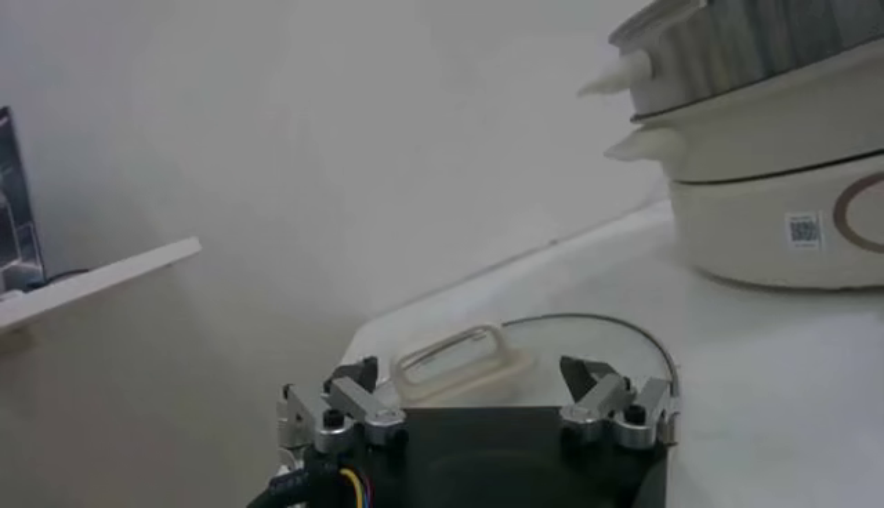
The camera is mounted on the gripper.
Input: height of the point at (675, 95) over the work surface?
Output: ~15.8 cm.
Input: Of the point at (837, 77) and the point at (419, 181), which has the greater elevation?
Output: The point at (419, 181).
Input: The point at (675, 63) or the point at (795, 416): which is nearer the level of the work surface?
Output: The point at (795, 416).
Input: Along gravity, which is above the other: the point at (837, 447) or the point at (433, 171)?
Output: The point at (433, 171).
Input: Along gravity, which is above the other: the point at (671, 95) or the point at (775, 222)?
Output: The point at (671, 95).
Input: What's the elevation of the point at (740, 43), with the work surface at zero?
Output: ~17.5 cm.
